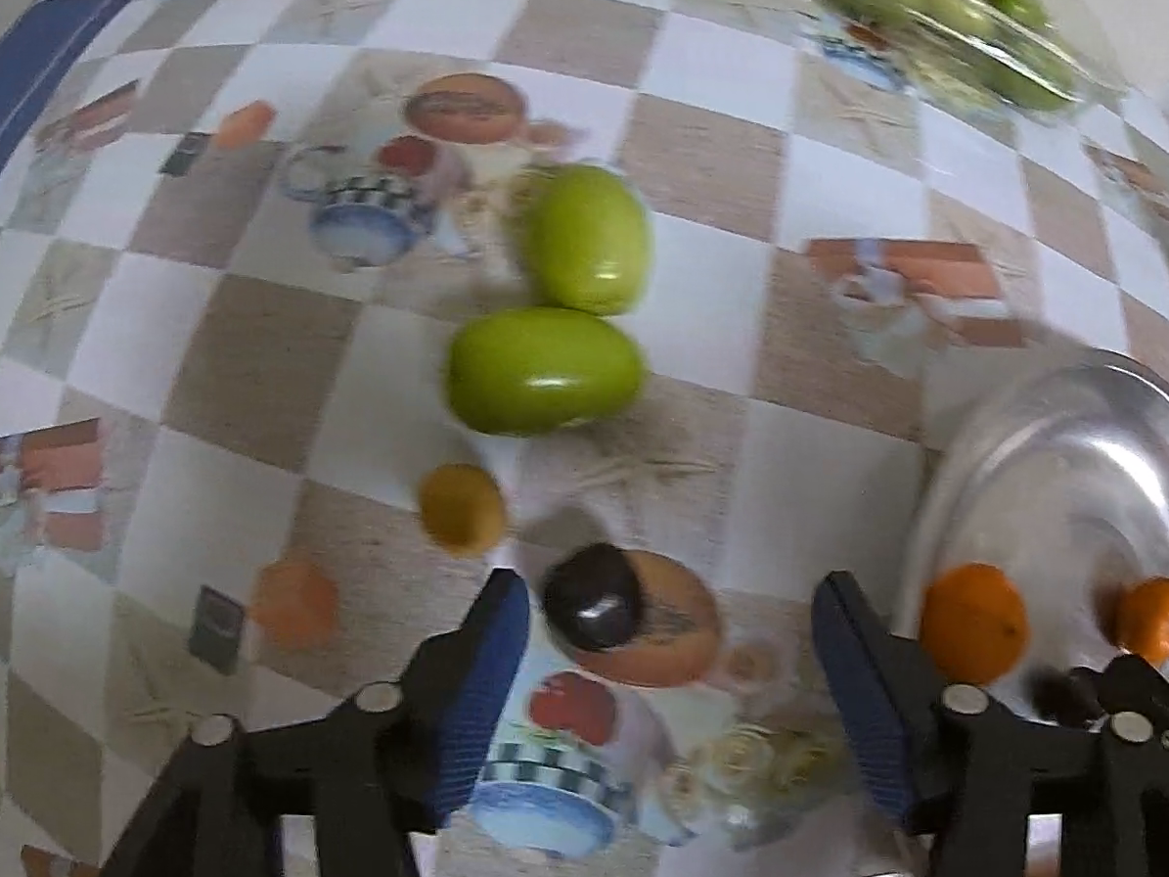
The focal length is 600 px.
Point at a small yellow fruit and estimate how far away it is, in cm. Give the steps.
Pixel: (462, 507)
Edge pixels: (463, 463), (463, 558)
Span in pixels = 558 - 463 = 95 px
Actual span ≈ 2.6 cm
Depth = focal length × actual span / span in pixels = 600 × 2.6 / 95 = 16.4 cm
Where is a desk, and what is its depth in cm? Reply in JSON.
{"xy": [714, 184], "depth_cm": 21.9}
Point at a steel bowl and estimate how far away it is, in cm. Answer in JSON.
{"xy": [1086, 419], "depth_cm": 20.8}
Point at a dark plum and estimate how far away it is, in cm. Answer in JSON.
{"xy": [594, 597], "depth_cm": 15.0}
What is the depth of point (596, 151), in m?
0.215
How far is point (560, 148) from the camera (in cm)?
21.3
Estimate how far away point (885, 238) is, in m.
0.226
